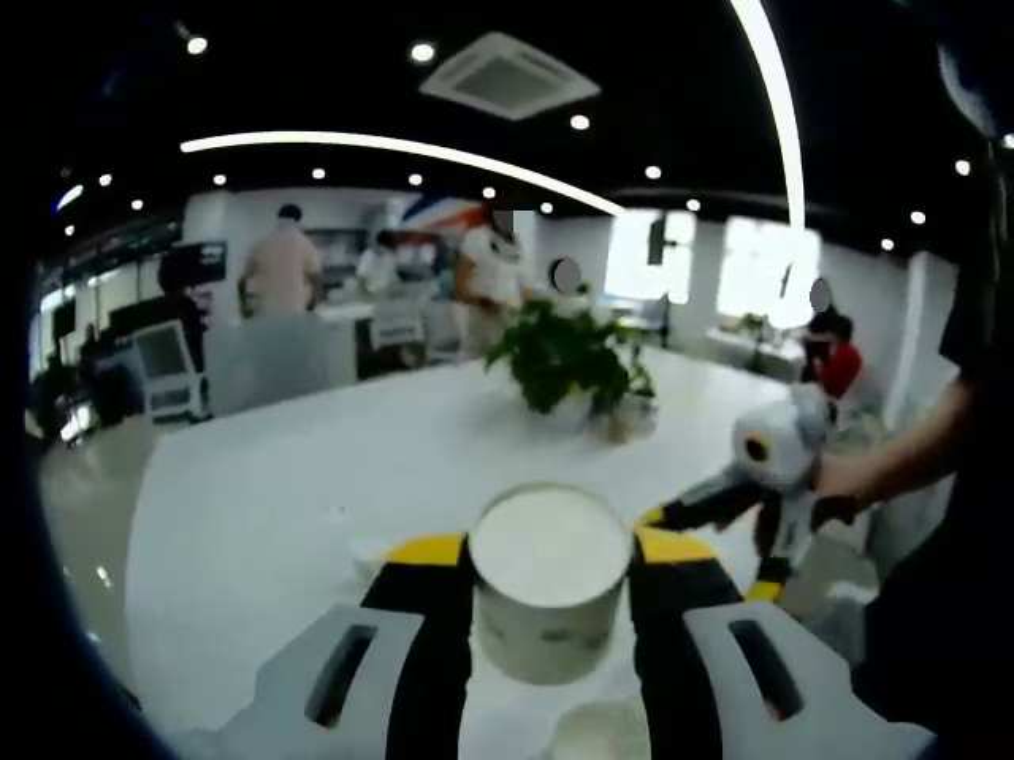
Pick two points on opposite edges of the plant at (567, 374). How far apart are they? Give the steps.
Actual size: about 28.7 cm
Opposite edges: (537, 411), (614, 320)
Apparent size = sqrt((614 - 537)^2 + (411 - 320)^2) = 119 px
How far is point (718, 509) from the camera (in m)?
0.261
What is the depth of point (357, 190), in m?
3.766
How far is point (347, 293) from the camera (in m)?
4.141
